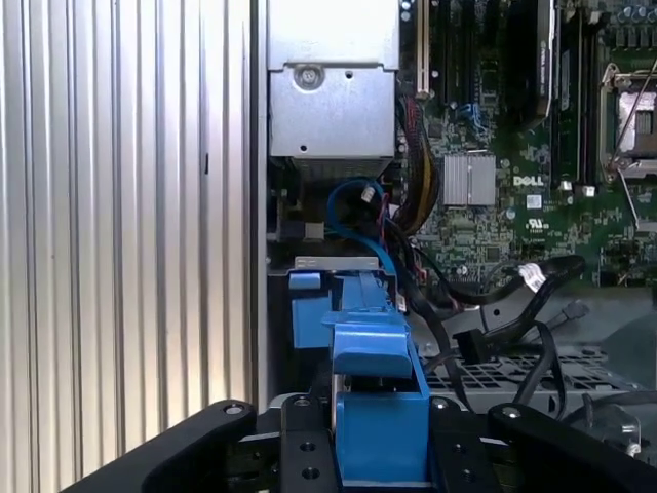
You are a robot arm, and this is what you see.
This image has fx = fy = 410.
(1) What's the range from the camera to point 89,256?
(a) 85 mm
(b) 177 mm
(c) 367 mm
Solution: (c) 367 mm
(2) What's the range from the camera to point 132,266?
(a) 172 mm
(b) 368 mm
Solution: (b) 368 mm
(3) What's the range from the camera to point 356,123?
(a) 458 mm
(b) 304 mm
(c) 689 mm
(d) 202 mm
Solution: (d) 202 mm
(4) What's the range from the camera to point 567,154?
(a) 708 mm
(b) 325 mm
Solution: (b) 325 mm
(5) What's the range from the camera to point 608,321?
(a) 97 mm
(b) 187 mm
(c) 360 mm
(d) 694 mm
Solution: (c) 360 mm
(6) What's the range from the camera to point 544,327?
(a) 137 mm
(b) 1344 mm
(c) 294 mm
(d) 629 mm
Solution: (c) 294 mm
